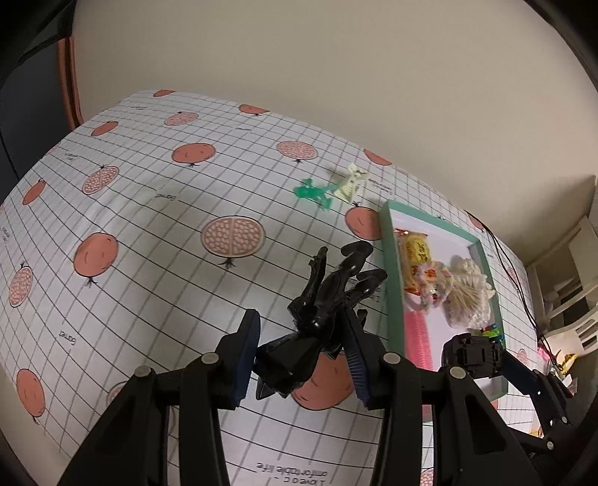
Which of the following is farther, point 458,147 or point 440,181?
point 440,181

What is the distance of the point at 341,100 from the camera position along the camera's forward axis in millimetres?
409

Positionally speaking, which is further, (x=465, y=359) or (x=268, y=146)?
(x=268, y=146)

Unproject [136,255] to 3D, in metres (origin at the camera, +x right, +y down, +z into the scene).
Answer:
(-0.176, -0.002, 0.207)

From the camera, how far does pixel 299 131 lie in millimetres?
407

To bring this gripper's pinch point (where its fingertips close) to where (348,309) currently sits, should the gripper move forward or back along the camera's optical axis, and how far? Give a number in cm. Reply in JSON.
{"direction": "back", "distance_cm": 1.9}

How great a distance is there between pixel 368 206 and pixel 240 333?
29.5 cm

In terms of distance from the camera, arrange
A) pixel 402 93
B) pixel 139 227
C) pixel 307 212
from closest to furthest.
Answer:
pixel 139 227
pixel 307 212
pixel 402 93

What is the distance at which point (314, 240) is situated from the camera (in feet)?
0.899

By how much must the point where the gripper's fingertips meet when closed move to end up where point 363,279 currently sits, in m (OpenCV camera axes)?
(0.042, -0.021, 0.011)

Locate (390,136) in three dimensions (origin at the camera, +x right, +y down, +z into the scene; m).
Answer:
(0.207, -0.269, 0.432)

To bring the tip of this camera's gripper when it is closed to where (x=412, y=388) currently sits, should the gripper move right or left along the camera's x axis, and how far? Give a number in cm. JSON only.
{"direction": "right", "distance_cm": 3.7}

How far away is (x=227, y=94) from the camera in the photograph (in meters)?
0.450

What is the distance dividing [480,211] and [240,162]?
58.9 centimetres

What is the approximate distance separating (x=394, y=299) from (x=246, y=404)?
0.610 ft

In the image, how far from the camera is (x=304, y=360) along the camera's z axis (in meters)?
0.092

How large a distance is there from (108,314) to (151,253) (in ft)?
0.275

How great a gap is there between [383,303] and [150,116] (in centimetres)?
56.2

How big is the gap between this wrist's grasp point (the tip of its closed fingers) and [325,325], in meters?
0.029

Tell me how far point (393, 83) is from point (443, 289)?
40.6cm

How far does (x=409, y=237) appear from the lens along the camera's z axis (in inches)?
11.14

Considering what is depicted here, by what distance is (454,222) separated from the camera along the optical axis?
0.390 meters

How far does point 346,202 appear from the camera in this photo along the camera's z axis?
1.064 ft

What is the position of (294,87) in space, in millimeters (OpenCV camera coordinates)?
(-8, -383, 414)

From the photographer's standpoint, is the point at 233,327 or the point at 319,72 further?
the point at 319,72

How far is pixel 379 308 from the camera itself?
0.808ft

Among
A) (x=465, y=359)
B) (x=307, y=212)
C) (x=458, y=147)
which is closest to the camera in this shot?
(x=465, y=359)
